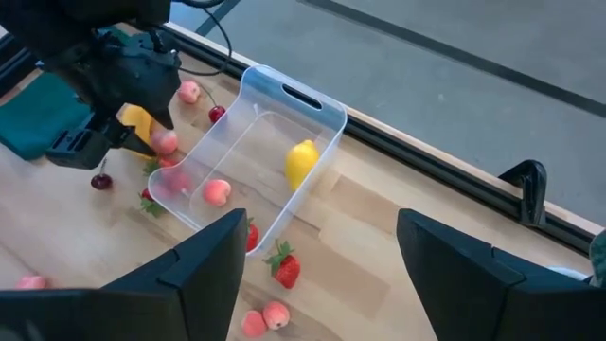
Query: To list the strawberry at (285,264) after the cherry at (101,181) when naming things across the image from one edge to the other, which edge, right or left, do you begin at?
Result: left
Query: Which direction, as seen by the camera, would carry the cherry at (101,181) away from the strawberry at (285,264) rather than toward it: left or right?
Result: left
